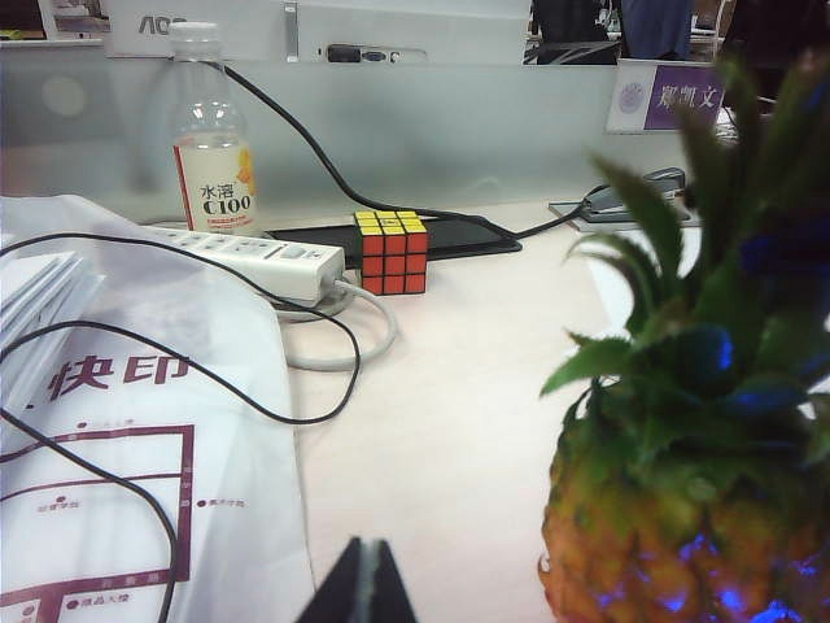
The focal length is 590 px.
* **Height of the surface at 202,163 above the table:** 0.092 m.
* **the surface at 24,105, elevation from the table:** 0.122 m.
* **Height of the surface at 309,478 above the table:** 0.000 m.
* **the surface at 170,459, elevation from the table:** 0.029 m.
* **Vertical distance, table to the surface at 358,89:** 0.134 m.
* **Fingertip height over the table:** 0.161 m.
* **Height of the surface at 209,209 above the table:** 0.052 m.
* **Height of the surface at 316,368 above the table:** 0.000 m.
